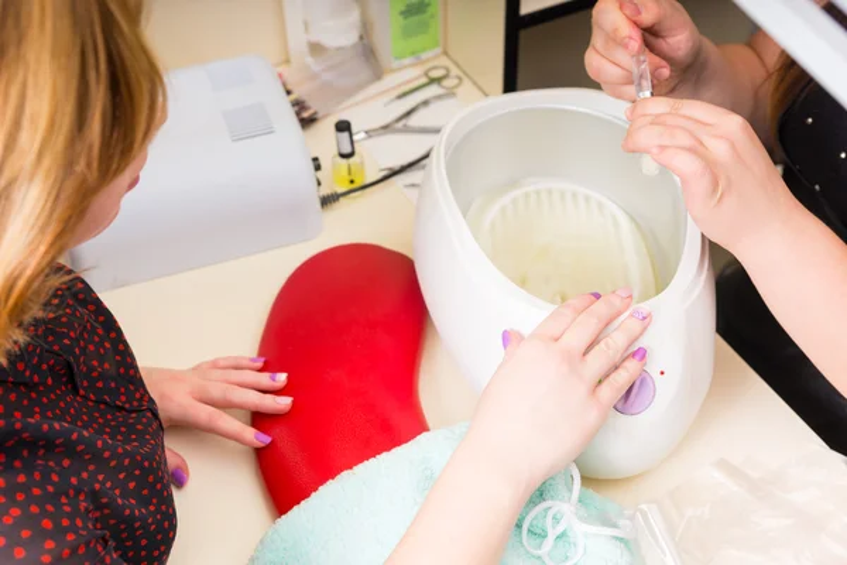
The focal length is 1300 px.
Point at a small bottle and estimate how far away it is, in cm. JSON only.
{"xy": [346, 160], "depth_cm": 123.8}
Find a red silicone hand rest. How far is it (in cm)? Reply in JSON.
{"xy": [340, 366], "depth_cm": 106.1}
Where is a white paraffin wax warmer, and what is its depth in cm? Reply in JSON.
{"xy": [559, 245], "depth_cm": 109.9}
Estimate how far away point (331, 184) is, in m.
1.259
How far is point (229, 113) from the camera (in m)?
1.191
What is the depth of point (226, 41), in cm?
134.1
